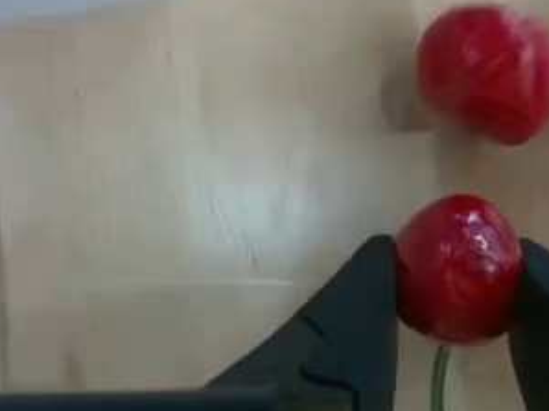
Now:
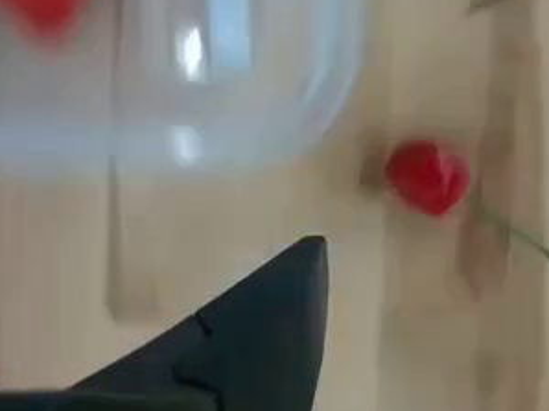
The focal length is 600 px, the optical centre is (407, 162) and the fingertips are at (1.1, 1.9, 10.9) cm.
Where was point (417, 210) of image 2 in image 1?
[487, 138]
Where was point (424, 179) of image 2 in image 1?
[487, 67]
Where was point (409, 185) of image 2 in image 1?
[465, 88]
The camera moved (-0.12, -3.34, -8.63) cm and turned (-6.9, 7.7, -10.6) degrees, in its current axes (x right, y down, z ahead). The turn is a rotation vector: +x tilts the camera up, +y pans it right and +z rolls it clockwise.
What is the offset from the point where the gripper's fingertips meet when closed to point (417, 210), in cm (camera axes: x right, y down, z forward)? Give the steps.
Match in image 1: (487, 138)
Lens distortion: small
With the camera's turn undone = (487, 138) rotated by (6.9, -7.7, 10.6) degrees = (416, 74)
Parallax in y = 74 − 210 = -136 px
Pixels from centre = 74 − 162 = -88 px
Depth = (focal length × move down − pixels from centre × move ahead) / parallax = (600 × (-3.34) − (-88) × (-8.63)) / (-136) = (-2004 − 759.44) / (-136) = -2763.44 / (-136) = 20.3 cm
Right of the camera = (x − centre x) × depth / focal length = (417 − 407) × 20.3 / 600 = 0.3 cm
Down from the camera = (y − centre y) × depth / focal length = (210 − 162) × 20.3 / 600 = 1.6 cm
From the fingertips = (right, down, depth) − fingertips = (0.3, 1.6, 20.3) − (1.1, 1.9, 10.9) = (-0.8, -0.3, 9.4) cm
Would closing now pinch that exact spot? no
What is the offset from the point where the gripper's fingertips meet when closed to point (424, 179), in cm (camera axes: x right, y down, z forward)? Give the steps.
Match in image 1: (487, 67)
Lens distortion: small
With the camera's turn undone = (487, 67) rotated by (6.9, -7.7, 10.6) degrees = (430, 2)
Parallax in y = 2 − 179 = -177 px
Pixels from centre = 2 − 162 = -160 px
Depth = (focal length × move down − pixels from centre × move ahead) / parallax = (600 × (-3.34) − (-160) × (-8.63)) / (-177) = (-2004 − 1380.8) / (-177) = -3384.8 / (-177) = 19.1 cm
Right of the camera = (x − centre x) × depth / focal length = (424 − 407) × 19.1 / 600 = 0.5 cm
Down from the camera = (y − centre y) × depth / focal length = (179 − 162) × 19.1 / 600 = 0.5 cm
From the fingertips = (right, down, depth) − fingertips = (0.5, 0.5, 19.1) − (1.1, 1.9, 10.9) = (-0.6, -1.4, 8.2) cm
Would closing now pinch that exact spot? no
